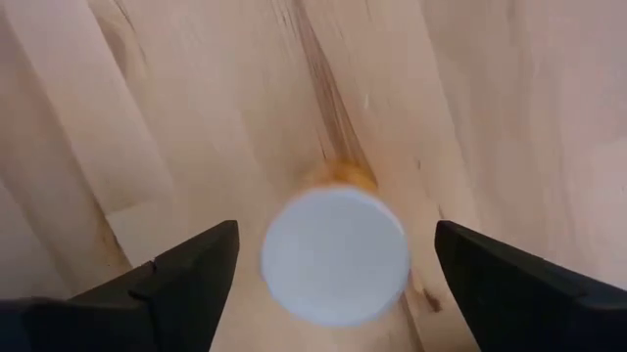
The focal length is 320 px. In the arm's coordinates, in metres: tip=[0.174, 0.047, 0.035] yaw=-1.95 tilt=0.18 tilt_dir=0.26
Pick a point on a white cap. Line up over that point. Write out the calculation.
White cap: pixel (334, 252)
Where the gripper would land: (341, 231)
Error right in the image ≈ -0.002 m
Error up in the image ≈ 0.001 m
Image right, in the arm's axes = (cos(yaw), sin(yaw)) = (cos(-1.95), sin(-1.95)) = (-0.370, -0.929)
Image up, in the arm's axes = (-sin(yaw), cos(yaw)) = (0.929, -0.370)
Move = error right * image right + error up * image up = -0.002 * (-0.370, -0.929) + 0.001 * (0.929, -0.370) = (0.002, 0.001) m
Target = tip + move = (0.174, 0.047) + (0.002, 0.001) = (0.176, 0.048) m
Distance to move = sqrt(0.002^2 + 0.001^2) = 0.002 m
Lined up before the move (within 0.02 m)? 0.002 < 0.02, so yes
